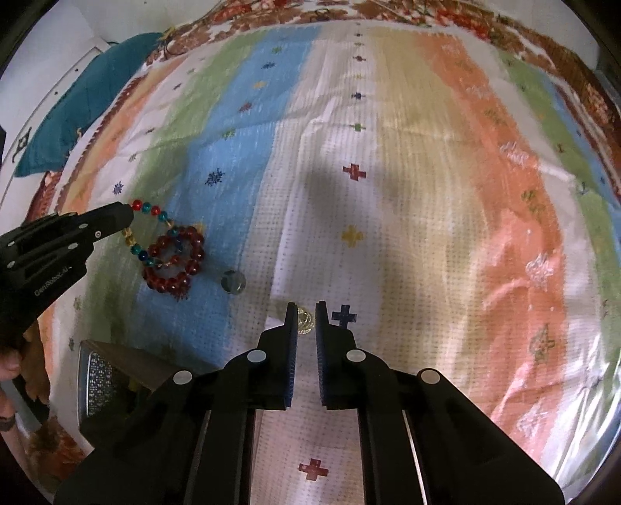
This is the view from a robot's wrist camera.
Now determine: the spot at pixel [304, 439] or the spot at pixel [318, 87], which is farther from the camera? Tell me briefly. The spot at pixel [318, 87] is the more distant one.
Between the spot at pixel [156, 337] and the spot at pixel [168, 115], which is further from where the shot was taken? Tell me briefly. The more distant is the spot at pixel [168, 115].
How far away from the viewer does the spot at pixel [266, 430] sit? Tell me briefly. I'd estimate 13.6 centimeters.
